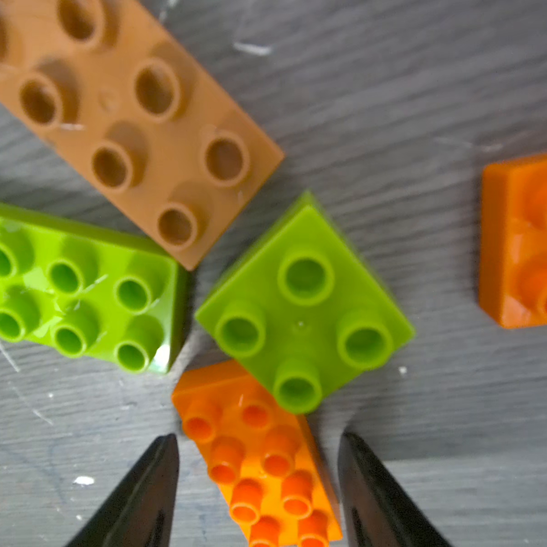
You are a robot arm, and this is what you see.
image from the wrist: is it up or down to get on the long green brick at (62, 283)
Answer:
up
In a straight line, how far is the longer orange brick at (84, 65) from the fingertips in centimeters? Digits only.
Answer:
10.1
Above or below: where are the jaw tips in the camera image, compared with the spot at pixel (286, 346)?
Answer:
below
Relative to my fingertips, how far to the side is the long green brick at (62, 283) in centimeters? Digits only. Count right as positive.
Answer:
-4.9
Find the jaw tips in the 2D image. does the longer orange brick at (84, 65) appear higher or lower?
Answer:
higher
